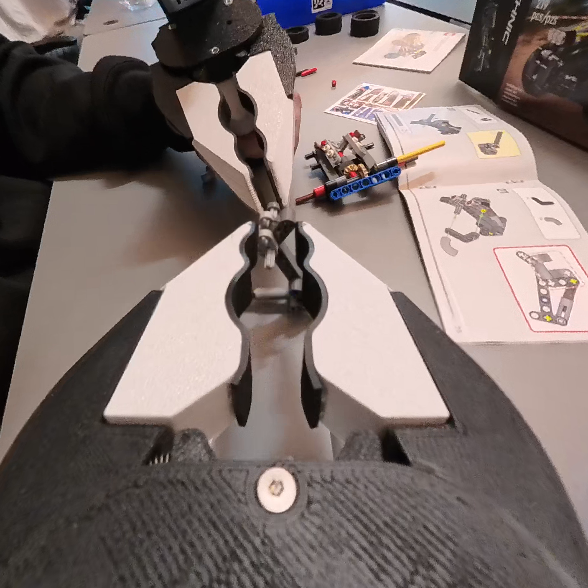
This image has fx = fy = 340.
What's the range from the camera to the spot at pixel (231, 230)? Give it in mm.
255
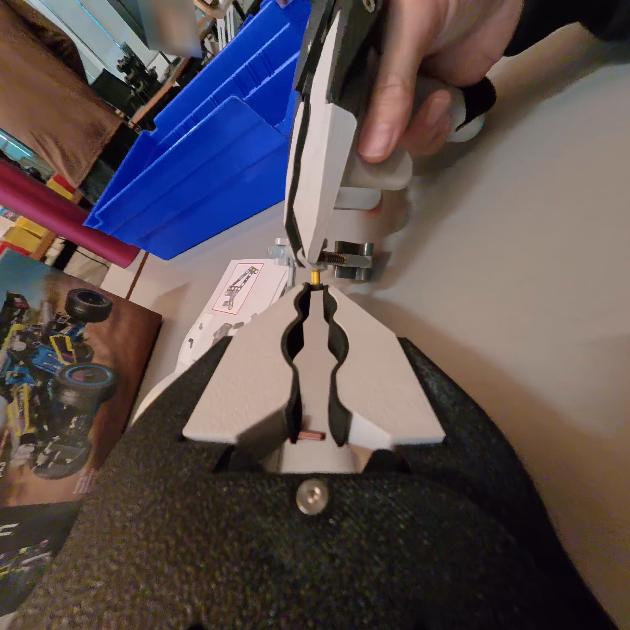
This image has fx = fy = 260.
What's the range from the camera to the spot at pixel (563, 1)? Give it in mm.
132
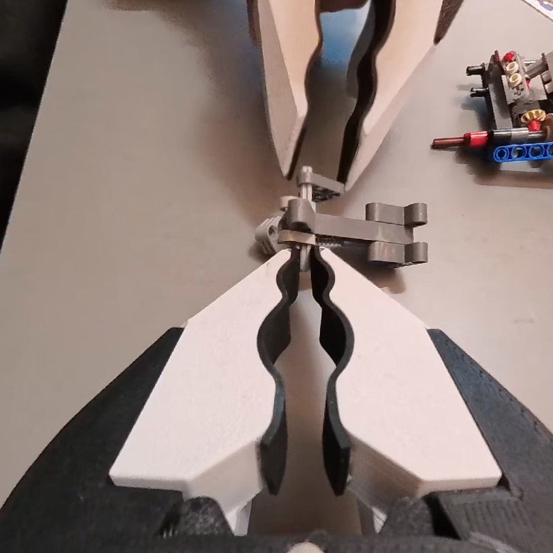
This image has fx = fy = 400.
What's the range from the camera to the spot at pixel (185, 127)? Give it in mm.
221
